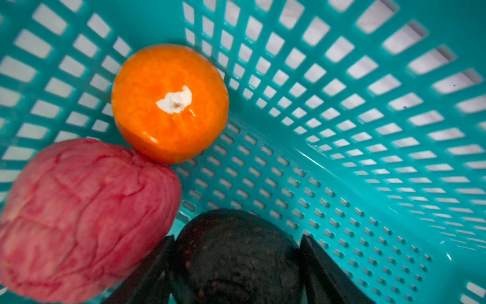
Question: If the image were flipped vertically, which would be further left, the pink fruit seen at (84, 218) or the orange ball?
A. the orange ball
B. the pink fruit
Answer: B

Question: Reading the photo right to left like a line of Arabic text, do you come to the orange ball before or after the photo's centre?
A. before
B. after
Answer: B

